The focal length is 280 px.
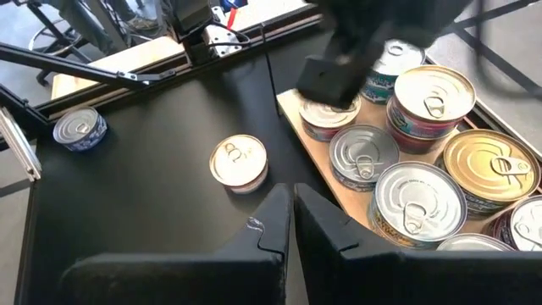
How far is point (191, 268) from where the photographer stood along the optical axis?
0.113ft

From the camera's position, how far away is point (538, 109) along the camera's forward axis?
1337mm

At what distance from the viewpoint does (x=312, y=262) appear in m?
0.078

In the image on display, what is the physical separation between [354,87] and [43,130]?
2.052 feet

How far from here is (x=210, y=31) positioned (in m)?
0.603

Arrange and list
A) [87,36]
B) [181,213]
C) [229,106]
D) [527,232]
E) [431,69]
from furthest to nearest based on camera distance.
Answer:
1. [87,36]
2. [229,106]
3. [181,213]
4. [431,69]
5. [527,232]

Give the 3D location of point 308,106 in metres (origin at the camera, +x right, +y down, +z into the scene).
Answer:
(0.056, -0.063, 0.392)

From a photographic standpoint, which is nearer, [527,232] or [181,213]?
[527,232]

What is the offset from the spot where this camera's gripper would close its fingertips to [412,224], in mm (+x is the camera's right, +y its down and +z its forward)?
(133, 55, 165)

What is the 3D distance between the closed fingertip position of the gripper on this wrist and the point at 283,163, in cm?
34.3

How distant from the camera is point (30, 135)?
553 mm

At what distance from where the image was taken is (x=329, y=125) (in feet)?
1.216

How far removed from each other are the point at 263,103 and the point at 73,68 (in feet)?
1.148

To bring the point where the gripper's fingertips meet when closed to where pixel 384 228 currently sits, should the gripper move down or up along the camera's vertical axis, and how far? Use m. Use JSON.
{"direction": "down", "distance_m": 0.064}

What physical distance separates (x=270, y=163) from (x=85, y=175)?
13.42 inches

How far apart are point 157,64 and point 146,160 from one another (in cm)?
23.7

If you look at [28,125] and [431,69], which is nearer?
[431,69]

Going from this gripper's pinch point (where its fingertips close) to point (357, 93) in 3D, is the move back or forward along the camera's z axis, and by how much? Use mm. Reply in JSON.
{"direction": "forward", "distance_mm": 152}

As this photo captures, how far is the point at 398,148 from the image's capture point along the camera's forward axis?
34.0cm

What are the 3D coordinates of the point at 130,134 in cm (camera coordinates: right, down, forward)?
(-27.0, -3.3, 53.6)

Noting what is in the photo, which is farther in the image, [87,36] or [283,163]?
[87,36]

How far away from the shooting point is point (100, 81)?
0.528m

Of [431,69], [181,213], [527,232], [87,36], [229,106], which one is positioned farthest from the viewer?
[87,36]

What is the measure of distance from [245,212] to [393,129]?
239 mm

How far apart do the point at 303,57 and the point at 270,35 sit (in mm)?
99

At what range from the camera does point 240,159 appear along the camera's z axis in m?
0.412

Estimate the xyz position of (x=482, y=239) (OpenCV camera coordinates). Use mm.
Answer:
(199, 82, 254)
